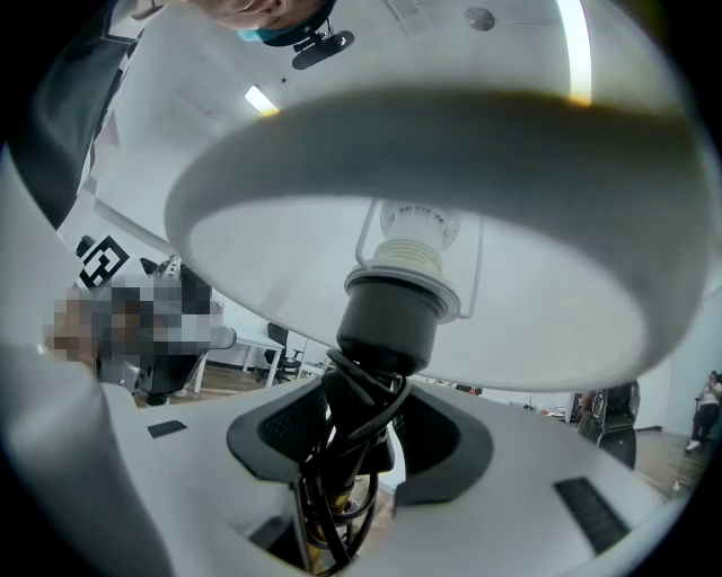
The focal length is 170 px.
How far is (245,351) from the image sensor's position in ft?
7.770

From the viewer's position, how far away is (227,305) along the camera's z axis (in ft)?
7.150

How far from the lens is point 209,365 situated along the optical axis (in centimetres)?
188.3

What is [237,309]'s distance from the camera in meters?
2.303

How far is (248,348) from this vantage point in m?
2.413

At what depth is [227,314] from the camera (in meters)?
2.178
